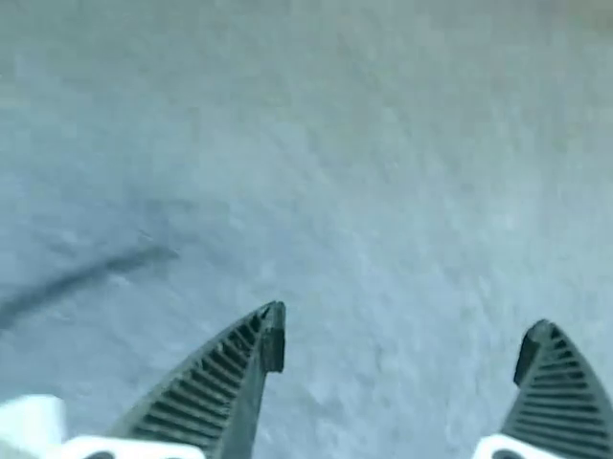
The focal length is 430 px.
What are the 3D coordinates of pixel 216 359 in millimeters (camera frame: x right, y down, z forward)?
(-22, 29, 98)

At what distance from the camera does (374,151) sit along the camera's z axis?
274mm

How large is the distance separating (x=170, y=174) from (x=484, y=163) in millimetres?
195

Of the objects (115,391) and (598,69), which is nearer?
(115,391)

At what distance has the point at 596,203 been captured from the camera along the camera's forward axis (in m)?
0.27

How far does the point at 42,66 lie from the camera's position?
0.923 ft

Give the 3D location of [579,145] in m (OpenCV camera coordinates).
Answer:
(0.173, -0.056, 0.286)

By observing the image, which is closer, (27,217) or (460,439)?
(460,439)

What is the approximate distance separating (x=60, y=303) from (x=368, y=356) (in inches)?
6.59

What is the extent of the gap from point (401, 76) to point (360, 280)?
146 mm

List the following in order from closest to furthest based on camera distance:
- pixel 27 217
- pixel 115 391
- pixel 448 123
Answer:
pixel 115 391 → pixel 27 217 → pixel 448 123

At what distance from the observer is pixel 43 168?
10.14 inches

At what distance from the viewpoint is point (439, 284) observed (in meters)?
0.25

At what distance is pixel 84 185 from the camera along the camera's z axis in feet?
0.84

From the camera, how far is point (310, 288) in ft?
0.79

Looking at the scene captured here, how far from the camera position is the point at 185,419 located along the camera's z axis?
0.08 meters

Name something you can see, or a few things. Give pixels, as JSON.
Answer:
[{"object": "dark cable", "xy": [86, 272]}]

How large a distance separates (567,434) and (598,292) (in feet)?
0.70
